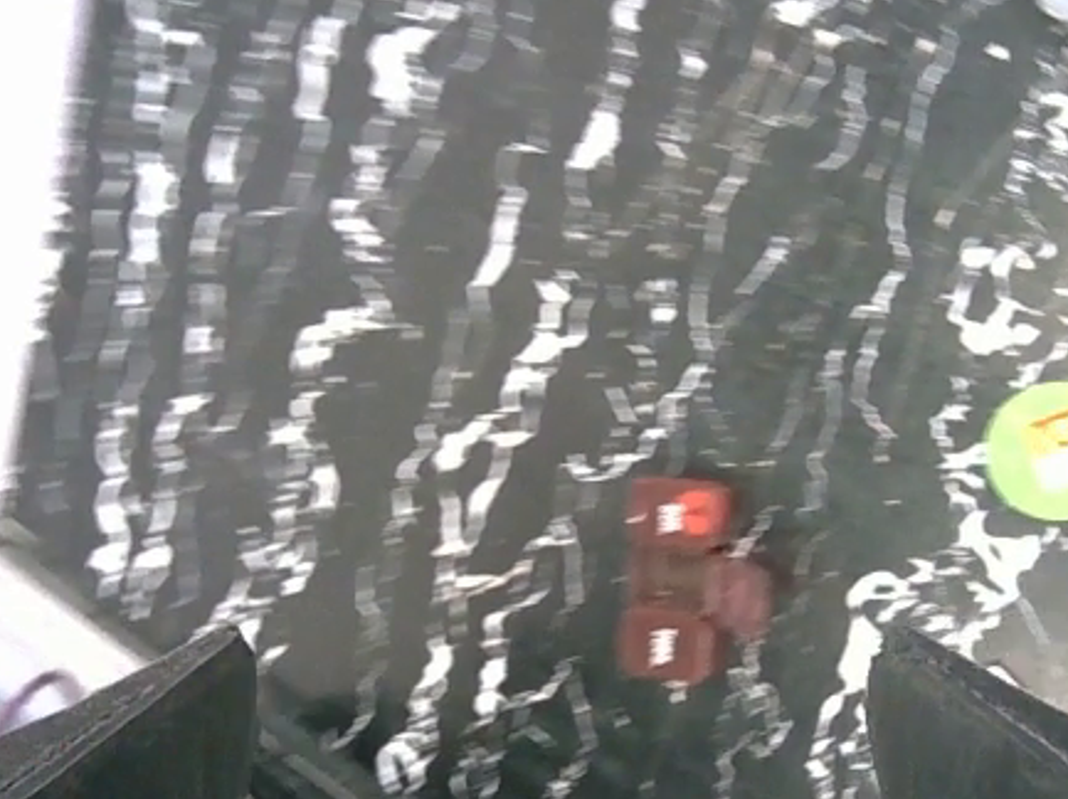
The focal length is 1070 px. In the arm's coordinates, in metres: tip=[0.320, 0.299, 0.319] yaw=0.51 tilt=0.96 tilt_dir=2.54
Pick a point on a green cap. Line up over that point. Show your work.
Green cap: at (1061, 437)
Spot straight below the gripper: (985, 525)
Error right in the image ≈ 0.029 m
Error up in the image ≈ 0.033 m
Image right, in the arm's axes = (cos(yaw), sin(yaw)) = (cos(0.51), sin(0.51)) = (0.873, 0.488)
Image up, in the arm's axes = (-sin(yaw), cos(yaw)) = (-0.488, 0.873)
Move = error right · image right + error up · image up = 0.029 · (0.873, 0.488) + 0.033 · (-0.488, 0.873) = (0.009, 0.043) m
New position = tip + move = (0.320, 0.299) + (0.009, 0.043) = (0.329, 0.342) m
Length of the move = √(0.009² + 0.043²) = 0.044 m
Lined up already (within 0.02 m)? 0.044 ≥ 0.02, so no
